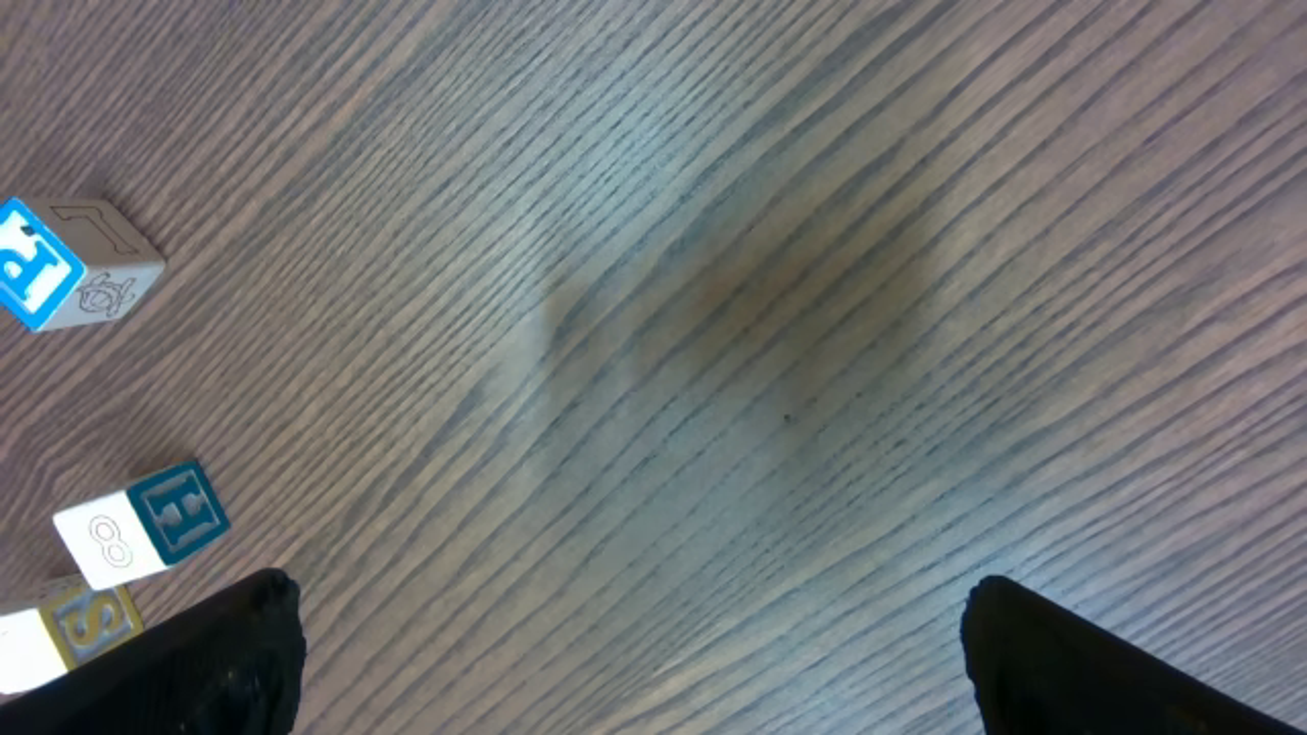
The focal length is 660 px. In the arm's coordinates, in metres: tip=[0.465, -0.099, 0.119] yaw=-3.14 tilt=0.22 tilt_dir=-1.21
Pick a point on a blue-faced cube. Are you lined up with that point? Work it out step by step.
Blue-faced cube: at (78, 262)
Going straight down, the gripper lands at: (680, 388)
Gap right in the picture ≈ -0.186 m
Gap up in the picture ≈ 0.039 m
Picture right, in the arm's axes = (cos(yaw), sin(yaw)) = (cos(-3.14), sin(-3.14)) = (-1.000, -0.002)
Picture up, in the arm's axes = (-sin(yaw), cos(yaw)) = (0.002, -1.000)
Move = gap right × picture right + gap up × picture up = -0.186 × (-1.000, -0.002) + 0.039 × (0.002, -1.000) = (0.186, -0.039) m
Goal = tip + move = (0.465, -0.099) + (0.186, -0.039) = (0.651, -0.138) m
Distance to move = √(0.186² + (-0.039)²) = 0.190 m
Lined up (within 0.02 m)? 0.190 ≥ 0.02, so no
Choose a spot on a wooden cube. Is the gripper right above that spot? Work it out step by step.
Wooden cube: at (70, 621)
Going straight down, the gripper lands at: (680, 388)
Gap right in the picture ≈ -0.221 m
Gap up in the picture ≈ -0.092 m
Picture right, in the arm's axes = (cos(yaw), sin(yaw)) = (cos(-3.14), sin(-3.14)) = (-1.000, -0.002)
Picture up, in the arm's axes = (-sin(yaw), cos(yaw)) = (0.002, -1.000)
Move = gap right × picture right + gap up × picture up = -0.221 × (-1.000, -0.002) + (-0.092) × (0.002, -1.000) = (0.221, 0.092) m
Goal = tip + move = (0.465, -0.099) + (0.221, 0.092) = (0.686, -0.007) m
Distance to move = √(0.221² + 0.092²) = 0.239 m
Lined up (within 0.02 m)? 0.239 ≥ 0.02, so no
